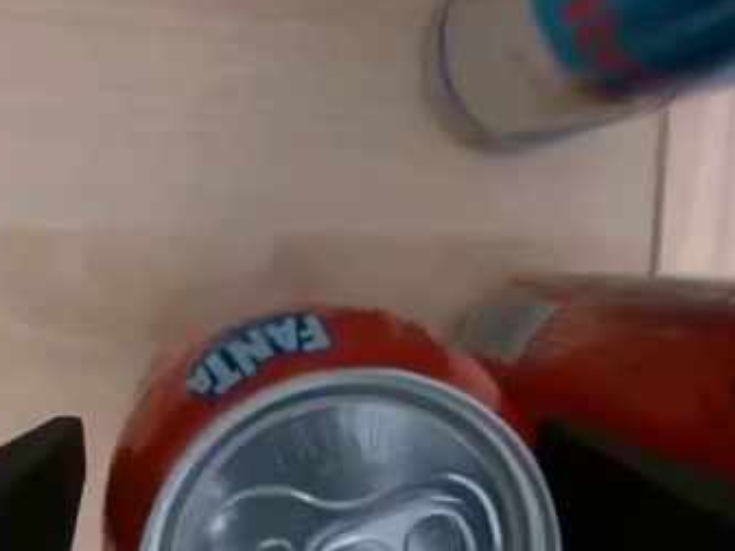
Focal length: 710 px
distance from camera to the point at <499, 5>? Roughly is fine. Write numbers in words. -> One hundred sixty-seven millimetres
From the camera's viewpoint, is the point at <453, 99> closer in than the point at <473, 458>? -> No
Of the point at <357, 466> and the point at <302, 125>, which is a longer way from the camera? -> The point at <302, 125>
